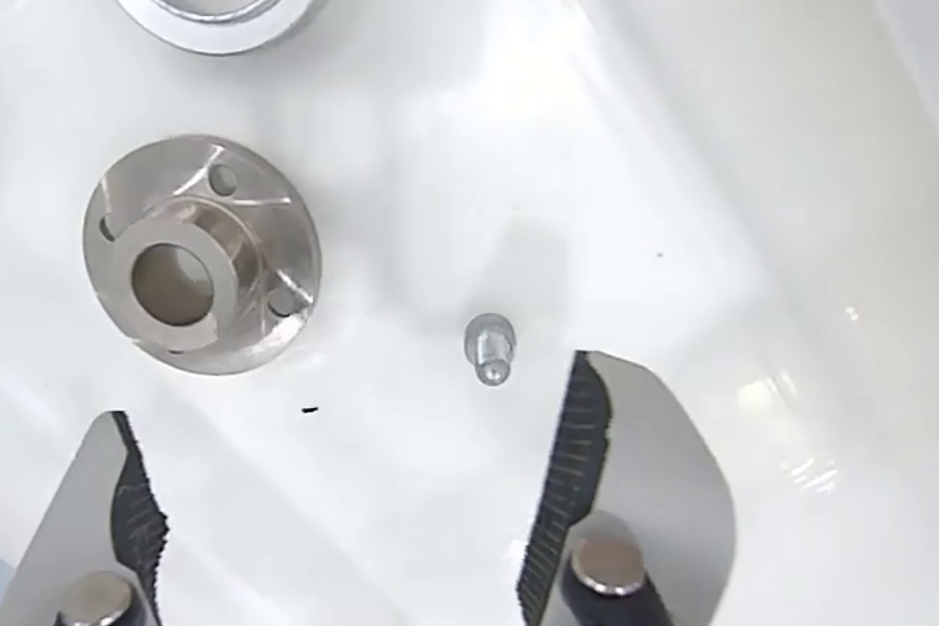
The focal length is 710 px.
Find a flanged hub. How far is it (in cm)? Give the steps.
Location: (253, 233)
Opposite edges: (113, 164), (291, 342)
Size in the image = sqrt((291 - 113)^2 + (342 - 164)^2) = 252 px
True size: about 5.5 cm
Depth = focal length * true size / size in the image = 710 * 5.5 / 252 = 15.5 cm
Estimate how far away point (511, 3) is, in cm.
13.8
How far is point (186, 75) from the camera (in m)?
0.151
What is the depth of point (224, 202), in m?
0.153
